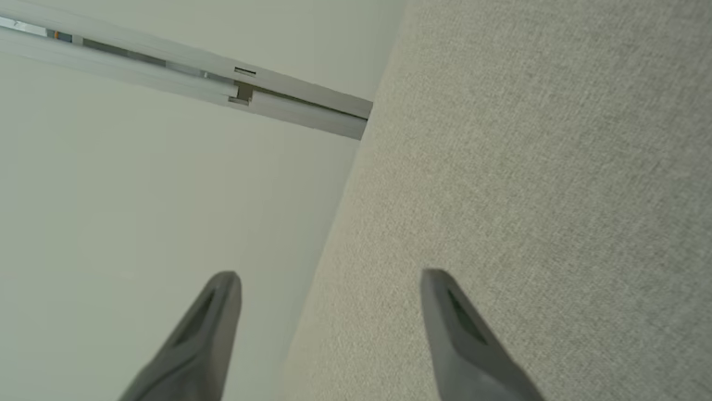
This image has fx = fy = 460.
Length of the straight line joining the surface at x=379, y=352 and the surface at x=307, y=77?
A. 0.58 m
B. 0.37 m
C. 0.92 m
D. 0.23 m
A

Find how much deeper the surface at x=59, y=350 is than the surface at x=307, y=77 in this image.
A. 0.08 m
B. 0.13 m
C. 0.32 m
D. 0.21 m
B

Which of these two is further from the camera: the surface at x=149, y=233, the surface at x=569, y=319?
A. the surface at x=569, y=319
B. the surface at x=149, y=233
B

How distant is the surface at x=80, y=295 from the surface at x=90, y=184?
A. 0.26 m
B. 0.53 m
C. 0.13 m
A

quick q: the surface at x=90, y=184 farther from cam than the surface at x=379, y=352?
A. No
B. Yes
B

